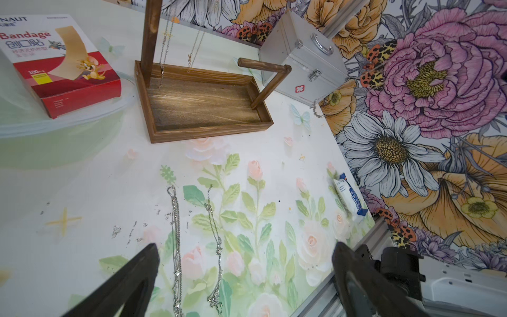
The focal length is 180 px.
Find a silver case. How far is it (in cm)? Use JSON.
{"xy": [307, 60], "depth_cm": 52.3}
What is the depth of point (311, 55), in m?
0.51
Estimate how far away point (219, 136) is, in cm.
42.0
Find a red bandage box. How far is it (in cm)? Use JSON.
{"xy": [69, 75], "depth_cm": 26.1}
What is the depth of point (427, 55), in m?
0.56
